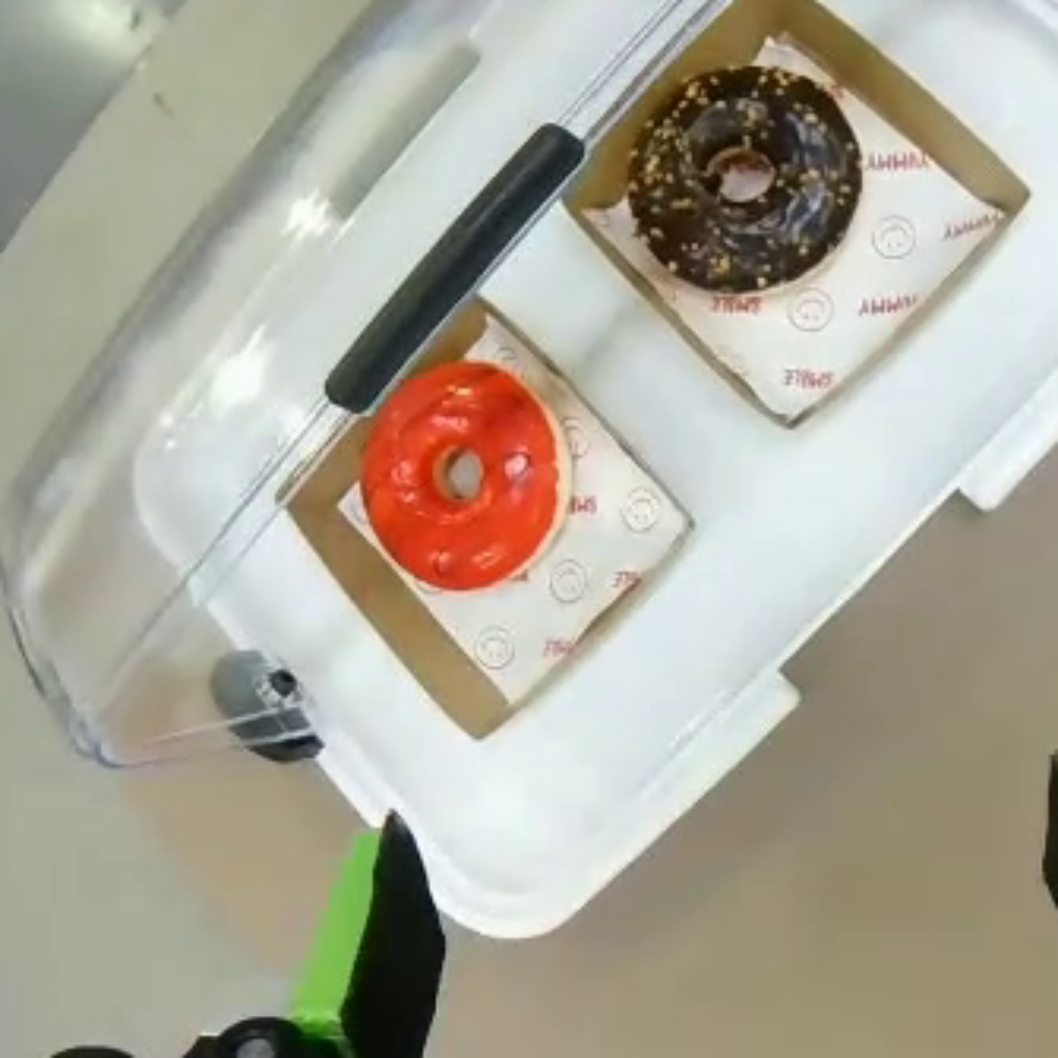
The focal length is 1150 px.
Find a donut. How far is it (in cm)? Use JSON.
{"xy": [746, 168], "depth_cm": 43.5}
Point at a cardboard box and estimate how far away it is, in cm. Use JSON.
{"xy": [775, 11], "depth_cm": 45.1}
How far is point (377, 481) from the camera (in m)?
0.442
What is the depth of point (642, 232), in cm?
45.1
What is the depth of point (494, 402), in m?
0.433
